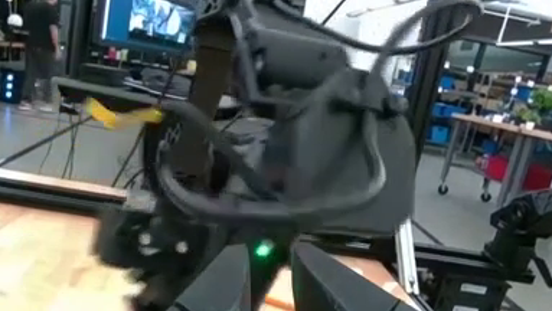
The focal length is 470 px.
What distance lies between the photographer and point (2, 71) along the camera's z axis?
4.903 meters

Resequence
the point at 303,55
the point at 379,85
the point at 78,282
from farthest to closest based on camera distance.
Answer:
the point at 78,282 → the point at 303,55 → the point at 379,85

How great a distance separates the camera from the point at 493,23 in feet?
17.920

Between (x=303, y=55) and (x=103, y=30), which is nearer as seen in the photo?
(x=303, y=55)

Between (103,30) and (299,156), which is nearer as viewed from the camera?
(299,156)

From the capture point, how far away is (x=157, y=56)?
60.49 inches

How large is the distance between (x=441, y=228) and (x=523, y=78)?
8.473 feet

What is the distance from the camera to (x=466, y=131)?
18.155ft

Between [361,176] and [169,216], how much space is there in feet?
0.347

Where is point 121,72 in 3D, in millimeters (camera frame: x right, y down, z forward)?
(-492, -264, 1453)

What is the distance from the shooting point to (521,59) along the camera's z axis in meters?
5.425

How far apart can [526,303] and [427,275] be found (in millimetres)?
2596

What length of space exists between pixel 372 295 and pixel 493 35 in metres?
6.053

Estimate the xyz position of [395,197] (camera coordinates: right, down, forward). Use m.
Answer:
(0.055, 0.020, 0.226)

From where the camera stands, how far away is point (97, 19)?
1260mm

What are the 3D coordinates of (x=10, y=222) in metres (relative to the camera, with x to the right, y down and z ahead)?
(-0.388, 0.098, 0.639)

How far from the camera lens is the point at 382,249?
0.809m

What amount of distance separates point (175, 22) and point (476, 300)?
3.940 ft

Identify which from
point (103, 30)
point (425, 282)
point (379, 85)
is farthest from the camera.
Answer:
point (103, 30)

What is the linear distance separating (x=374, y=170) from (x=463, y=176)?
5892 millimetres

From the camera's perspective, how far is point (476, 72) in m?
5.475

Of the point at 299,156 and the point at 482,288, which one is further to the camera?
the point at 482,288

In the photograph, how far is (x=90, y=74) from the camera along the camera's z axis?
139.4cm
